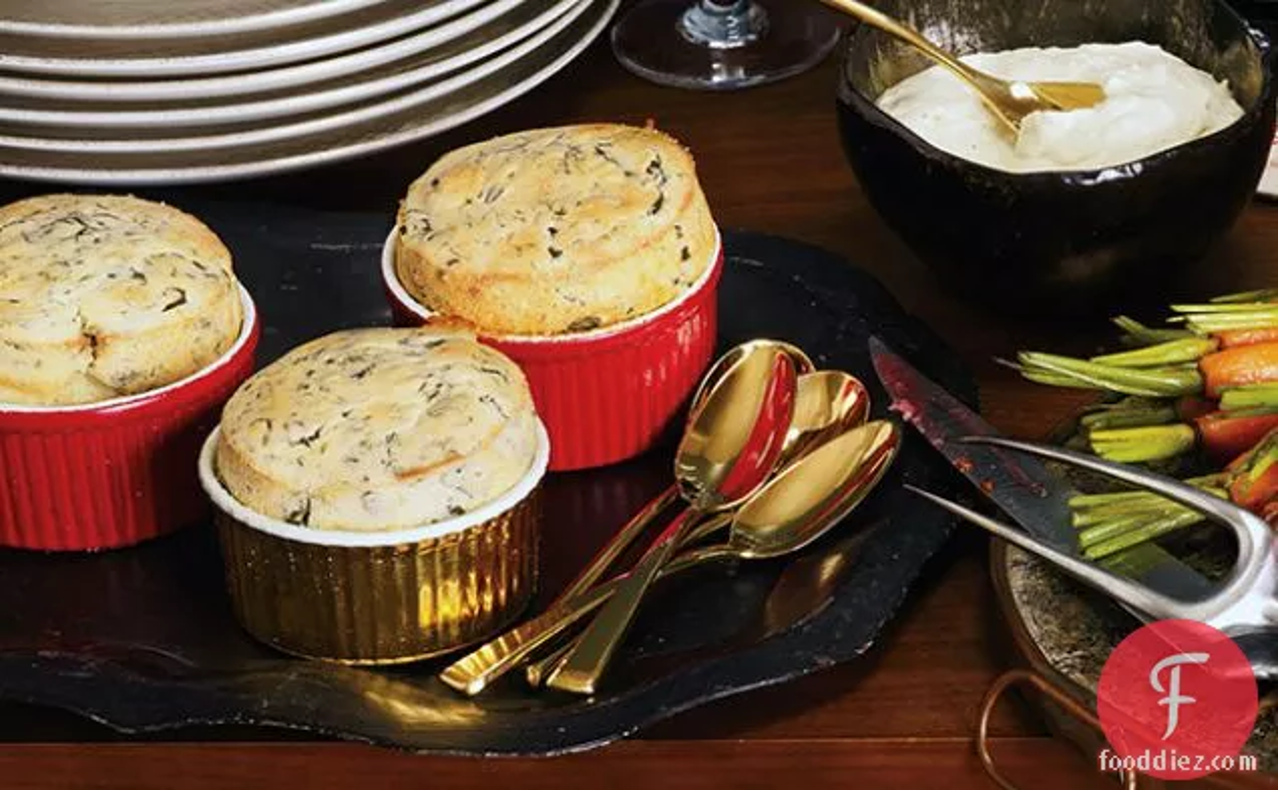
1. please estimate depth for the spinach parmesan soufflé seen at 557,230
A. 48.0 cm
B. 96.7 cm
B. 96.7 cm
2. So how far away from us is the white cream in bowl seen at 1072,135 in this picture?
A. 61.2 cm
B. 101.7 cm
B. 101.7 cm
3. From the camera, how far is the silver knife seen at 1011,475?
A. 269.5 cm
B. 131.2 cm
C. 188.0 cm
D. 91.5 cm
D. 91.5 cm
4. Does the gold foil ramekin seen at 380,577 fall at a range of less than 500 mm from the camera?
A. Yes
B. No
B. No
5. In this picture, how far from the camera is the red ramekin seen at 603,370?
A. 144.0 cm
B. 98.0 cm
B. 98.0 cm
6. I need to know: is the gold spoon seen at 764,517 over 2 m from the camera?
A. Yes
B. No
B. No
